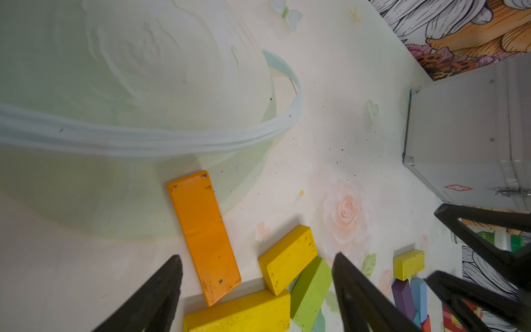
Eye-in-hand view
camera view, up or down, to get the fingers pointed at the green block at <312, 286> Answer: Direction: down.
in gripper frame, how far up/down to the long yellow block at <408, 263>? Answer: The up/down offset of the long yellow block at <408, 263> from the tool axis, in the gripper's frame, is 7.8 inches down.
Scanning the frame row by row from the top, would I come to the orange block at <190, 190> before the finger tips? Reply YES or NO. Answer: YES.
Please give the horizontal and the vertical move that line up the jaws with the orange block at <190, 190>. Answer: About 2.0 inches to the left and 0.3 inches up.
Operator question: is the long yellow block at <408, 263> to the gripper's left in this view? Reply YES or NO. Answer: NO
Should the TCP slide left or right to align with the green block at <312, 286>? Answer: Right.
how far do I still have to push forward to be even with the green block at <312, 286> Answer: 2.2 inches.
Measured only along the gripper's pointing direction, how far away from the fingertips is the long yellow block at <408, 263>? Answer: Approximately 5.7 inches.
